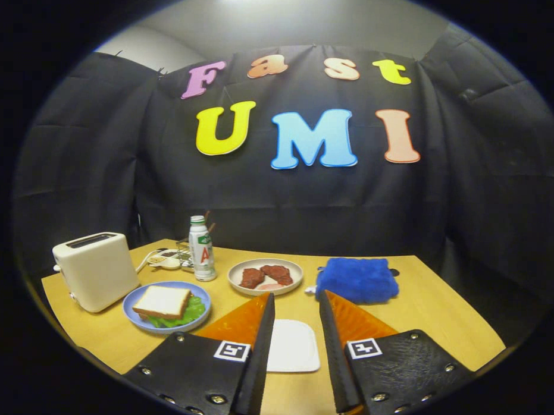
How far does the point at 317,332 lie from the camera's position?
0.256 m

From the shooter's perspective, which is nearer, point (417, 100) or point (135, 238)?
point (417, 100)

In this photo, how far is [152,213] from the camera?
90.3 centimetres

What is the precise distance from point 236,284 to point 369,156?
2.266ft

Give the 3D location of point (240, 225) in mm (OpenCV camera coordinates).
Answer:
(-153, 86, 792)

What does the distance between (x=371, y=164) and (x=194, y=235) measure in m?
0.676

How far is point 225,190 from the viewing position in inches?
31.48

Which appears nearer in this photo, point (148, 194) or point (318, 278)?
point (318, 278)

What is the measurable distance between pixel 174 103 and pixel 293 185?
925 mm

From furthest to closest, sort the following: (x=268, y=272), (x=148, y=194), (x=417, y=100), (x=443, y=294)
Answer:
(x=148, y=194)
(x=417, y=100)
(x=268, y=272)
(x=443, y=294)

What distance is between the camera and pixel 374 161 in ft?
2.177

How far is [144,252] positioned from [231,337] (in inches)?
31.29

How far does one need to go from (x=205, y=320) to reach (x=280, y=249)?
0.506 m

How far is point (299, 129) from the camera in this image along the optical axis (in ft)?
2.373

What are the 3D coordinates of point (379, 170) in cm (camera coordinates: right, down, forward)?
(40.0, -16.9, 66.2)

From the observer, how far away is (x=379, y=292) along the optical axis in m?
0.311

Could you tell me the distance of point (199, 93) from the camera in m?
0.820

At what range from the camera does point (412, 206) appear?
64.2 centimetres

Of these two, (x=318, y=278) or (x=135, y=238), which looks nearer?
(x=318, y=278)

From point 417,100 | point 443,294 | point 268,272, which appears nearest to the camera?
point 443,294

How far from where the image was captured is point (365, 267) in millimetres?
388

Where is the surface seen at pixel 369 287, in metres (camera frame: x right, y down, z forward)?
(0.184, 0.187, 0.324)

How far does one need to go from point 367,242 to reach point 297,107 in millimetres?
717
